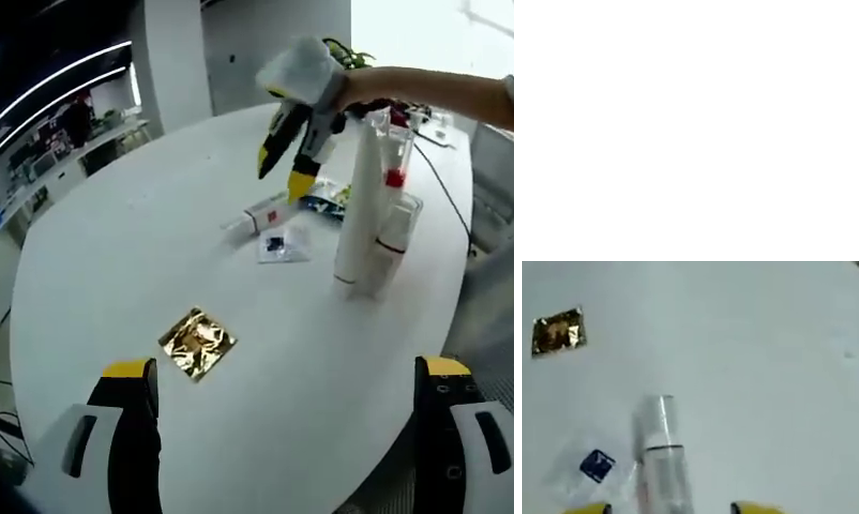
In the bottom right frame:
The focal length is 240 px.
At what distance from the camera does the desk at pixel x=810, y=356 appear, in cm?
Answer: 27.6 centimetres
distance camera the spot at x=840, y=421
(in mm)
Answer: 232 millimetres
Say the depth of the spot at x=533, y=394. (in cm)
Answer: 18.4 centimetres
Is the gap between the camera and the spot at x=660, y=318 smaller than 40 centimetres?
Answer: Yes
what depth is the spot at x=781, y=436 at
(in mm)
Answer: 208 millimetres
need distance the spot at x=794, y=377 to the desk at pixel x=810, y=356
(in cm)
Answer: 5.2 centimetres
